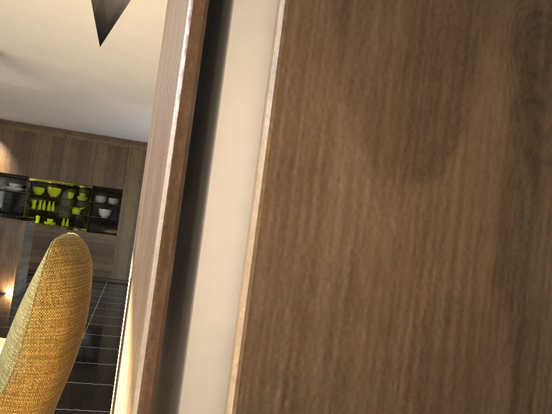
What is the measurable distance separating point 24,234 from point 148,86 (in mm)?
2714

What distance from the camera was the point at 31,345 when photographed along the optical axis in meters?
1.39

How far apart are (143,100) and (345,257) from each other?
6.92m

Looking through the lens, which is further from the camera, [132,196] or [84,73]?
[132,196]

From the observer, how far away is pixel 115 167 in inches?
409

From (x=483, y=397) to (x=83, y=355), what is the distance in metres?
4.64

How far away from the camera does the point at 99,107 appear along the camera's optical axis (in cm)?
777

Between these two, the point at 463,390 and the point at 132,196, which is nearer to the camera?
the point at 463,390

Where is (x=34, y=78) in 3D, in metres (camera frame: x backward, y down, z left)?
(-6.50, -1.52, 2.85)

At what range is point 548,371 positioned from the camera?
0.43 metres

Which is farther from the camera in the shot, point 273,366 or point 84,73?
point 84,73

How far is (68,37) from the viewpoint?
486cm

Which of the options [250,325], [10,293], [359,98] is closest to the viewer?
[250,325]

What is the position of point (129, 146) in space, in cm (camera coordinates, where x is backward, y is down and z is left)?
(-1046, -115, 277)

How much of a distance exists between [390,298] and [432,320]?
4 centimetres

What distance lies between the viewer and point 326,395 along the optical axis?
1.28 feet

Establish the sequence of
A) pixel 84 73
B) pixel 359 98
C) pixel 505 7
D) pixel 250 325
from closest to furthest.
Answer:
pixel 250 325, pixel 359 98, pixel 505 7, pixel 84 73

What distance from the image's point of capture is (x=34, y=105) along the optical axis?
823 cm

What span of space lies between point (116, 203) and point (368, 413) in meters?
11.0

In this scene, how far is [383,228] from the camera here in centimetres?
40

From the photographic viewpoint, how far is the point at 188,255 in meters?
0.47

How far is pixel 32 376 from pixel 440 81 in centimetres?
132

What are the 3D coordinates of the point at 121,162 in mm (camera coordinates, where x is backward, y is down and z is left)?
(-10419, -834, 2919)
